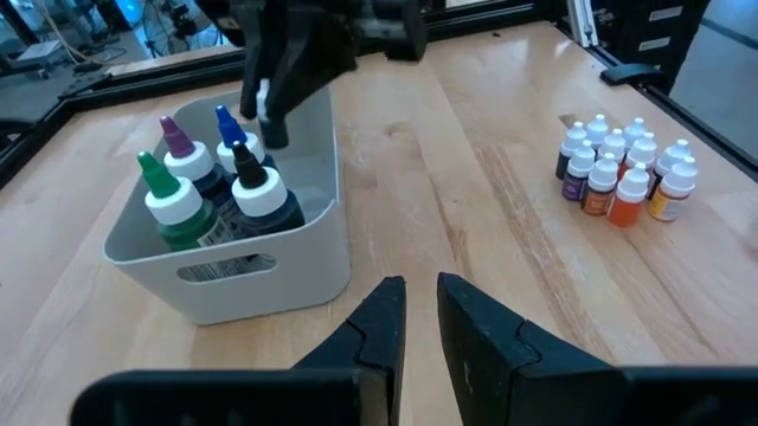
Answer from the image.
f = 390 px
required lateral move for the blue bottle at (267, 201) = left
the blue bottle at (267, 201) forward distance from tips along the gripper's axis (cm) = 10.4
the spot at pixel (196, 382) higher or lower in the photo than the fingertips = lower
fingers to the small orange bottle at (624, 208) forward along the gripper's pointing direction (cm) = 15.3
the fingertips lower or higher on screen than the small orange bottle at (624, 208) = lower
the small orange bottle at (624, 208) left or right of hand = right
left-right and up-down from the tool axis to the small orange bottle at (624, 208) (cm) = right 15.7, then down 2.9
